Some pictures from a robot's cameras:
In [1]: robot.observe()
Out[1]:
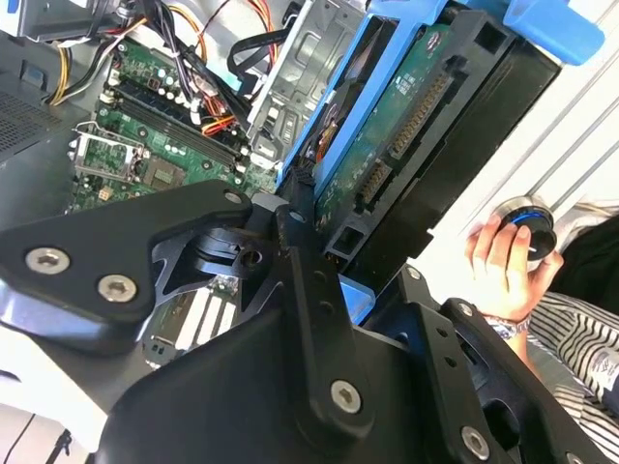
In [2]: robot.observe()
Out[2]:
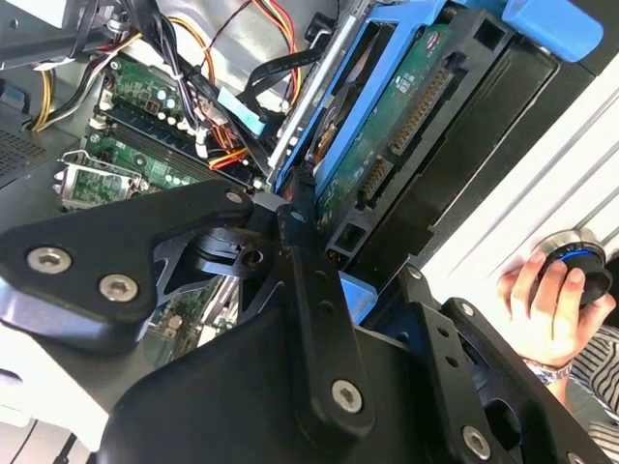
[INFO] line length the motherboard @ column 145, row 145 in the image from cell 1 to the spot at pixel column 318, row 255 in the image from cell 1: 38.4 centimeters
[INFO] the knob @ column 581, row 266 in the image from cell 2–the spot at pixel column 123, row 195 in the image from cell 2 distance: 45.7 centimeters
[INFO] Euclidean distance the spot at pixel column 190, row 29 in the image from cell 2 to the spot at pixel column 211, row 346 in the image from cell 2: 30.2 centimeters
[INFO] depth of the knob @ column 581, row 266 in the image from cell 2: 38.0 centimeters
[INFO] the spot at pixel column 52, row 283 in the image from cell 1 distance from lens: 6.0 centimeters
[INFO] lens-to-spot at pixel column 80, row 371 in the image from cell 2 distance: 6.0 centimeters
